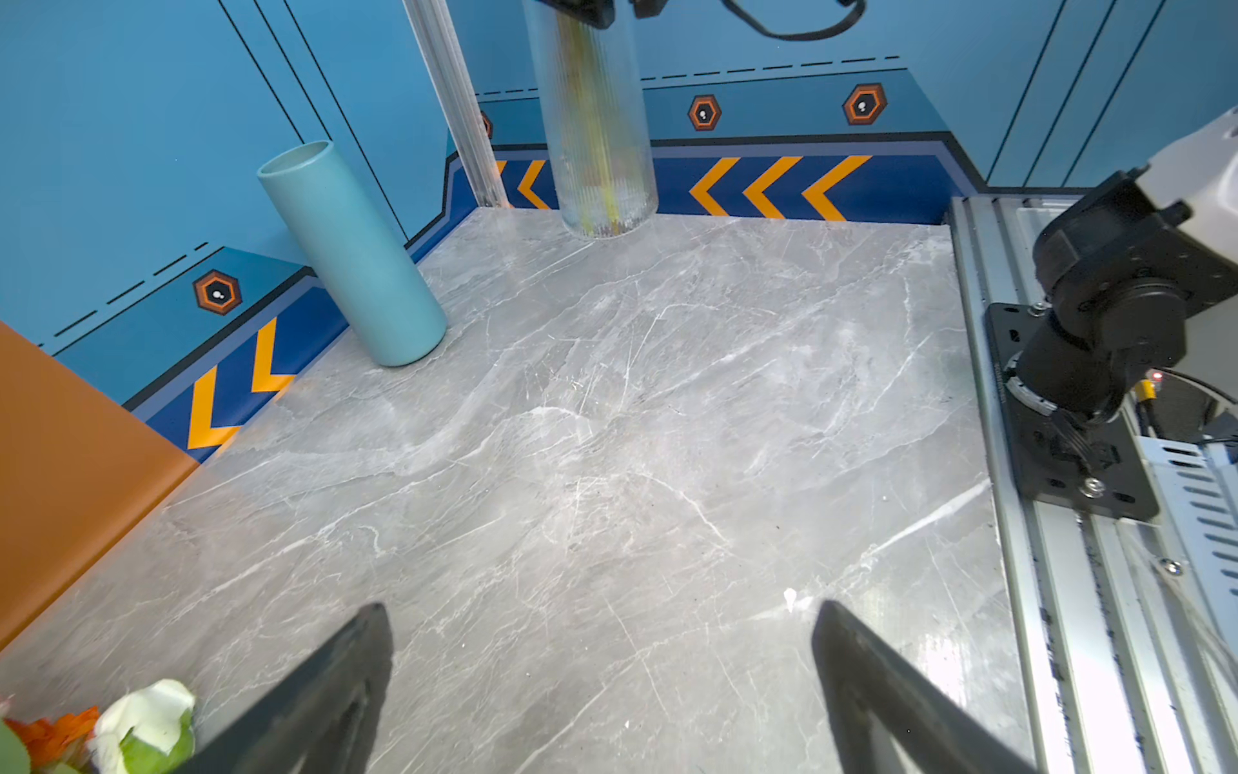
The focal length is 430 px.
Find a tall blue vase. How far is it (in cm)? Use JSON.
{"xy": [358, 259], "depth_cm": 43.2}
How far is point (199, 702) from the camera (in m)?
0.309
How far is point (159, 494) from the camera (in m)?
0.472
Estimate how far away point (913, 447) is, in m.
0.343
